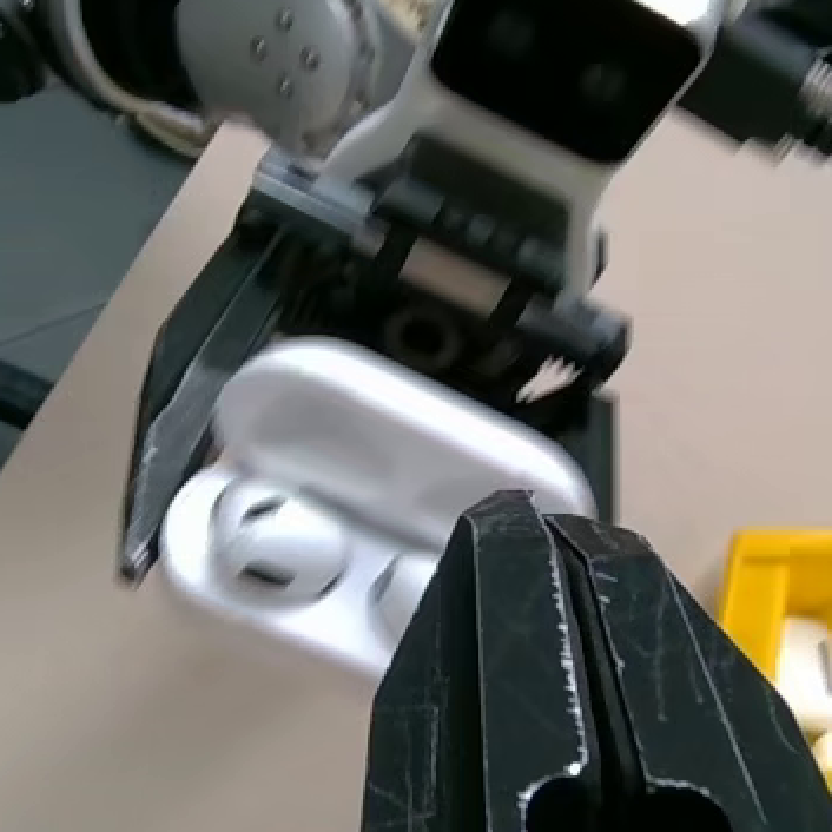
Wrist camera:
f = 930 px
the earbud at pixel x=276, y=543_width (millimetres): 18
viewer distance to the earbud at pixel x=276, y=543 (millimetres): 119
